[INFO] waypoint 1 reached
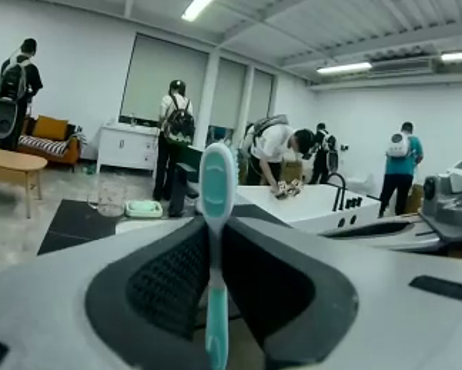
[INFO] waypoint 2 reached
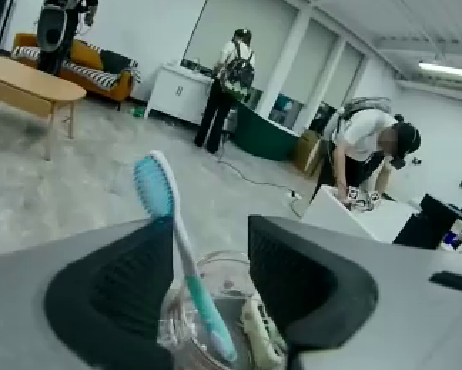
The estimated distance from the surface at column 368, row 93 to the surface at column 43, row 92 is 5.27 m.
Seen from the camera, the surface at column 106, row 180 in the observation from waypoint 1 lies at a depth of 2.97 m.
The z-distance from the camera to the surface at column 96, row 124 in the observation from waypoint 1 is 3.33 m.
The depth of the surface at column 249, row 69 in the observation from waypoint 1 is 4.42 m.
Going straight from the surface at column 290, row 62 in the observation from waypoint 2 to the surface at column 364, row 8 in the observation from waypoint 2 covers 1.57 m.
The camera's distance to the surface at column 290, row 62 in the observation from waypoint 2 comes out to 3.29 m.
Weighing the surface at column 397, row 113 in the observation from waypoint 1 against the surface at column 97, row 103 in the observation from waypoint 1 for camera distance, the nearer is the surface at column 97, row 103 in the observation from waypoint 1.
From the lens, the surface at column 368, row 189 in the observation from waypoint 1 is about 4.47 m away.
